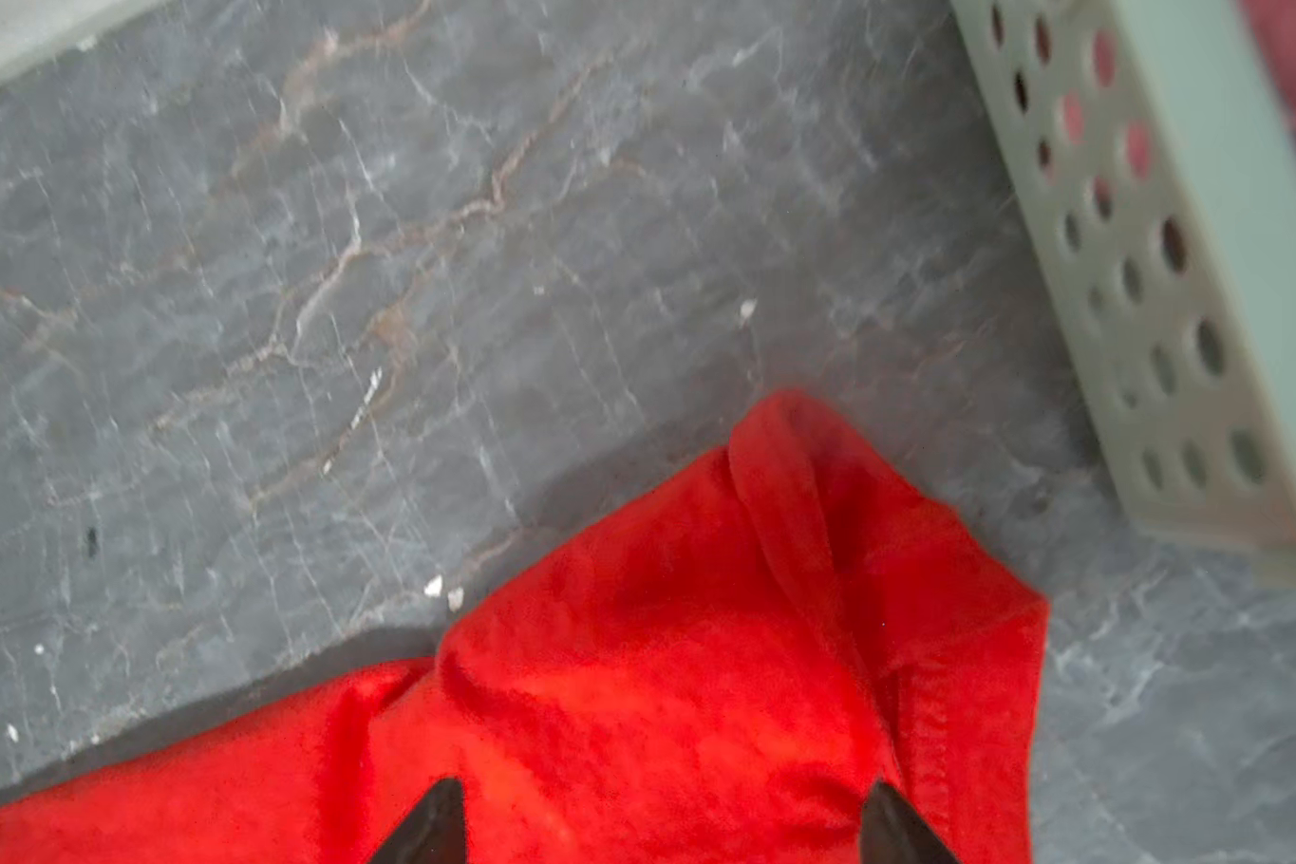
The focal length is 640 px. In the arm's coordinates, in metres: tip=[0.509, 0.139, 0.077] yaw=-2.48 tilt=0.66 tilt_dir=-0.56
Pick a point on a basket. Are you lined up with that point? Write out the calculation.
Basket: pixel (1144, 38)
Spot straight below the gripper: (708, 732)
Error right in the picture ≈ 0.062 m
Error up in the picture ≈ 0.088 m
Picture right, in the arm's axes = (cos(yaw), sin(yaw)) = (cos(-2.48), sin(-2.48)) = (-0.789, -0.614)
Picture up, in the arm's axes = (-sin(yaw), cos(yaw)) = (0.614, -0.789)
Move = error right * picture right + error up * picture up = 0.062 * (-0.789, -0.614) + 0.088 * (0.614, -0.789) = (0.005, -0.107) m
Target = tip + move = (0.509, 0.139) + (0.005, -0.107) = (0.514, 0.032) m
Length of the move = sqrt(0.005^2 + (-0.107)^2) = 0.107 m
Lined up (within 0.02 m)? 0.107 >= 0.02, so no
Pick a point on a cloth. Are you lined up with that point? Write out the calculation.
Cloth: pixel (777, 640)
Spot straight below the gripper: (708, 732)
Error right in the picture ≈ 0.016 m
Error up in the picture ≈ 0.018 m
Picture right, in the arm's axes = (cos(yaw), sin(yaw)) = (cos(-2.48), sin(-2.48)) = (-0.789, -0.614)
Picture up, in the arm's axes = (-sin(yaw), cos(yaw)) = (0.614, -0.789)
Move = error right * picture right + error up * picture up = 0.016 * (-0.789, -0.614) + 0.018 * (0.614, -0.789) = (-0.002, -0.024) m
Target = tip + move = (0.509, 0.139) + (-0.002, -0.024) = (0.507, 0.115) m
Length of the move = sqrt((-0.002)^2 + (-0.024)^2) = 0.024 m
Lined up (within 0.02 m)? 0.024 >= 0.02, so no
